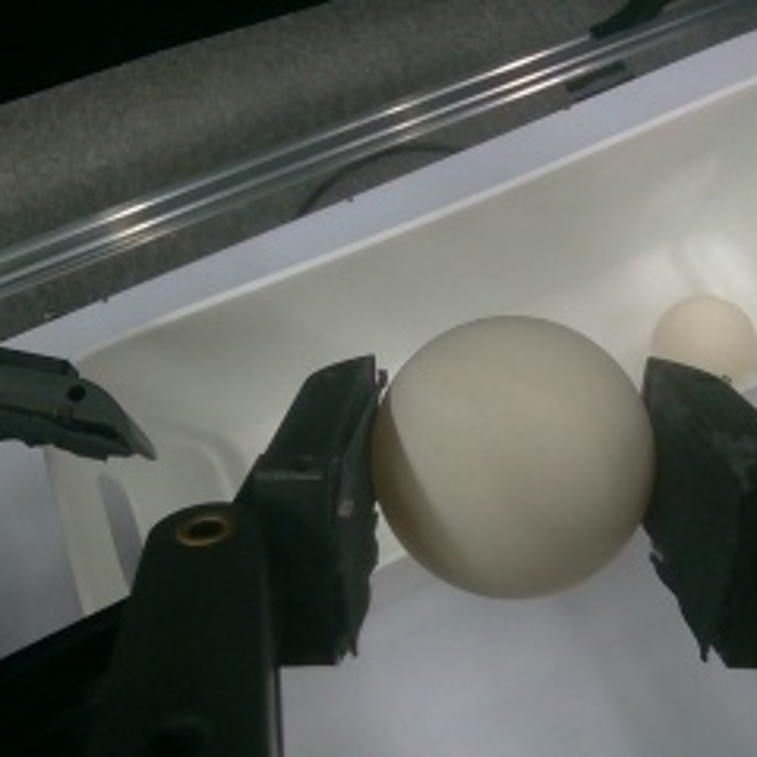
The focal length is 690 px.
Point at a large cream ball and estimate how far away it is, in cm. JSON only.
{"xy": [458, 468], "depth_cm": 8.7}
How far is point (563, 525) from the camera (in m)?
0.086
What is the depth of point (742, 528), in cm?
7.1
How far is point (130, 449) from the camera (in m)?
0.138
